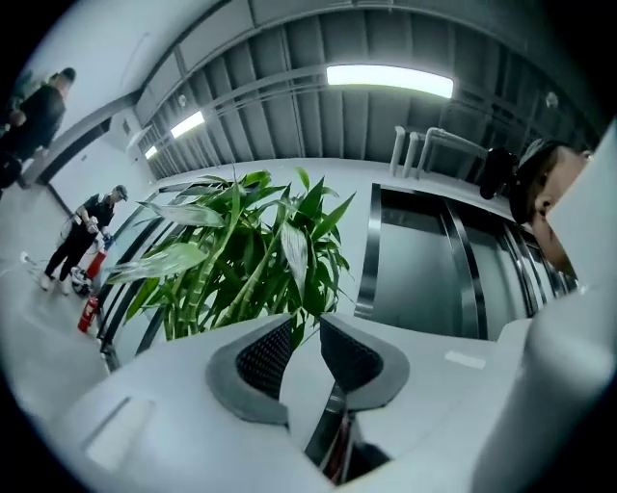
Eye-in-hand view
How far away does the surface at (202, 154) sit from the point where this was shot? Roughly is fine.
Answer: approximately 8 feet
What distance separates the surface at (344, 229) from the camera? Roughly is fine.
Answer: approximately 3 feet
Measure the straight-line distance from the surface at (328, 197) to the surface at (225, 196). Roughly is fine.
Answer: approximately 3 feet
From where the camera is, is the surface at (399, 257) the more distant one compared to the surface at (225, 196)?
Answer: yep
how far between the surface at (399, 257) and the surface at (202, 154)
Roughly is fine.
Answer: approximately 12 feet
the depth at the surface at (234, 149)? Roughly is fine.
Answer: approximately 7 feet
Which is nearer in depth, the surface at (328, 197) or the surface at (322, 167)?
Answer: the surface at (328, 197)
